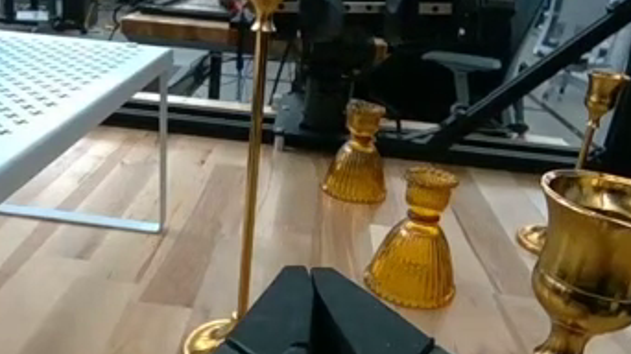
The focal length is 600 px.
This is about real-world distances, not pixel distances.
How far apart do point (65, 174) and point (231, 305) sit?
29.0 cm

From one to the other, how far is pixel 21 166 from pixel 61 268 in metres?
0.254

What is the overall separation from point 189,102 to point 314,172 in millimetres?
261

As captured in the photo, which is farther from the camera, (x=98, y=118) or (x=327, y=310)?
(x=98, y=118)

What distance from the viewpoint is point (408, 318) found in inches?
17.65

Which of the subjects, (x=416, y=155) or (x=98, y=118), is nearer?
(x=98, y=118)

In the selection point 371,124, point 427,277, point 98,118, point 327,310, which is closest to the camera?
point 327,310

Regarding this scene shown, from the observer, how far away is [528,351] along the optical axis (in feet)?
1.413

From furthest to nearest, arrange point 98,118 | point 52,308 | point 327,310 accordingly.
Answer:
point 52,308, point 98,118, point 327,310

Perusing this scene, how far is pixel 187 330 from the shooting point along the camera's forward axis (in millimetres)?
401

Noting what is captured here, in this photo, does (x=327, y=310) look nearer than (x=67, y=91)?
Yes

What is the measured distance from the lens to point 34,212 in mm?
524

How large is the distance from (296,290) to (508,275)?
47.1 cm

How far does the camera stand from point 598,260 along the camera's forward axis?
0.406 feet

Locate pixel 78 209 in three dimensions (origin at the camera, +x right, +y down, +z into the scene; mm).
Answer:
(-225, 31, 547)

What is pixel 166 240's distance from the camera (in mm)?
512

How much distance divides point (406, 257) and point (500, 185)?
32.9cm

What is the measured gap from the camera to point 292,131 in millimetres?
764

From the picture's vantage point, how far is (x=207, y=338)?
0.372 m

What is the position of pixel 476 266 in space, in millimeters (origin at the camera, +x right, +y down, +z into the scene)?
(141, 79, 539)

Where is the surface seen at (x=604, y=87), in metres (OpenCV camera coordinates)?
(0.235, -0.073, 0.516)

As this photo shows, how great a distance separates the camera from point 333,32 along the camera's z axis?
541 millimetres

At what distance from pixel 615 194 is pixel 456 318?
33.4 cm
